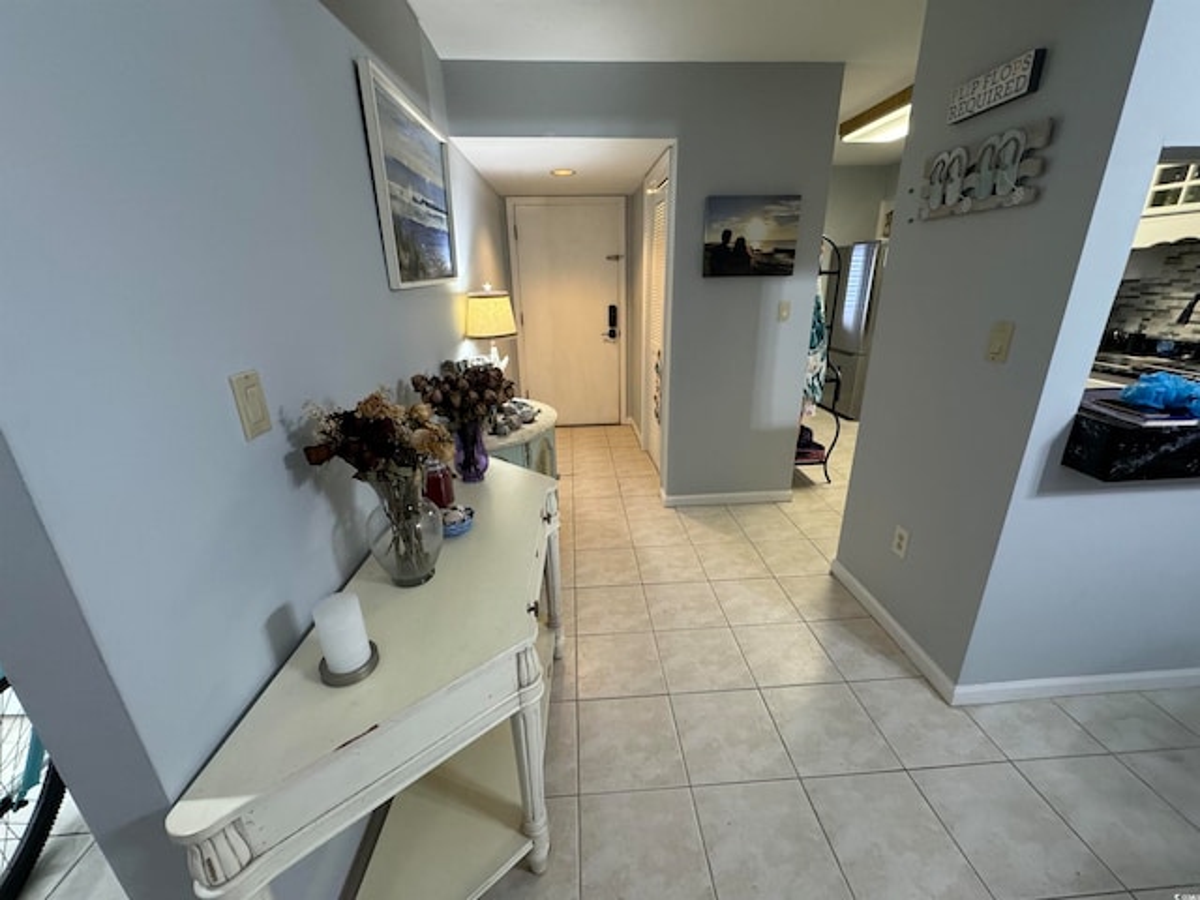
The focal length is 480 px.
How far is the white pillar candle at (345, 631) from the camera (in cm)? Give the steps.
Endpoints: (331, 594), (351, 672)
Physical size: about 14.1 cm
Apparent size = sqrt((351 - 331)^2 + (672 - 594)^2) = 81 px
Distance from the camera = focal length * physical size / apparent size = 480 * 14.1 / 81 = 83.6 cm
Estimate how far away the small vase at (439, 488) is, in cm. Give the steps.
Endpoints: (438, 462), (440, 509)
Physical size: about 13.8 cm
Apparent size = sqrt((440 - 438)^2 + (509 - 462)^2) = 47 px
Distance from the camera = focal length * physical size / apparent size = 480 * 13.8 / 47 = 140.9 cm
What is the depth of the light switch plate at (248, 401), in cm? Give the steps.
Endpoints: (242, 371), (260, 436)
Physical size: about 12.1 cm
Apparent size = sqrt((260 - 242)^2 + (436 - 371)^2) = 67 px
Distance from the camera = focal length * physical size / apparent size = 480 * 12.1 / 67 = 86.7 cm
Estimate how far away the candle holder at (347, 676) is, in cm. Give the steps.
Endpoints: (319, 677), (379, 656)
Physical size: about 11.3 cm
Apparent size = sqrt((379 - 319)^2 + (677 - 656)^2) = 64 px
Distance from the camera = focal length * physical size / apparent size = 480 * 11.3 / 64 = 84.8 cm
